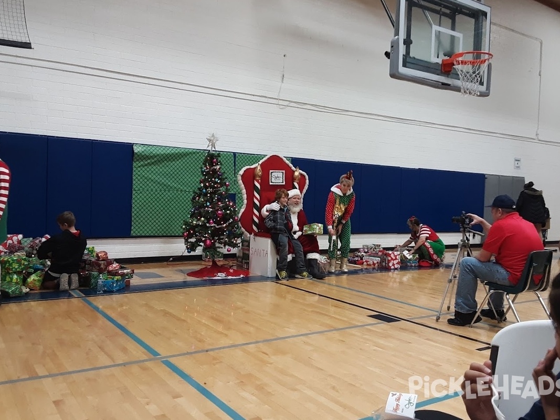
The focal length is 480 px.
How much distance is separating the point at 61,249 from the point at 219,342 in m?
2.76

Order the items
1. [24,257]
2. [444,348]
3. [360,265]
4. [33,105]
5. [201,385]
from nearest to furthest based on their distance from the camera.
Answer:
1. [201,385]
2. [444,348]
3. [24,257]
4. [33,105]
5. [360,265]

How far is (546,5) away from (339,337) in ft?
45.3

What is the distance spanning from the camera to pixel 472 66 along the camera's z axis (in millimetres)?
8210

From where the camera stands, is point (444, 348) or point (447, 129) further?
point (447, 129)

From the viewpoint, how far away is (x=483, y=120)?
509 inches

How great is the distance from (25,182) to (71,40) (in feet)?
7.77

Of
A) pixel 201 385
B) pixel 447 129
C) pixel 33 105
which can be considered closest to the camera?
pixel 201 385

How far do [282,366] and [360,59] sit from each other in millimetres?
8703

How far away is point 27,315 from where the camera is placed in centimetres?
458

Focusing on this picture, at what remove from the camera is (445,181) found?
1214cm

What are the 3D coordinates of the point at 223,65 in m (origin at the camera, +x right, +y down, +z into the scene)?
(-1.06, -2.70, 8.94)

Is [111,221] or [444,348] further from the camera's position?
[111,221]

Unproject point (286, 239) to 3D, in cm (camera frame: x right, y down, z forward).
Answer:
(9, 44, 716)

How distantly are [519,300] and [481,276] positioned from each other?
86.5 inches

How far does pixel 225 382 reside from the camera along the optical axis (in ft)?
10.1

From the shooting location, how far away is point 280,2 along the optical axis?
31.2 ft

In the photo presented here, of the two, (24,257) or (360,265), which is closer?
(24,257)

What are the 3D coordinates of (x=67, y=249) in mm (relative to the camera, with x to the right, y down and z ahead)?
(-2507, 463, 5671)

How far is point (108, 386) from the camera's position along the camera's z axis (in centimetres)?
296

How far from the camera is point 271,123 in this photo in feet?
31.5

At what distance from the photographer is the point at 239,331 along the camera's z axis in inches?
168

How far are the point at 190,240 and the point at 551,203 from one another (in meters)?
12.1
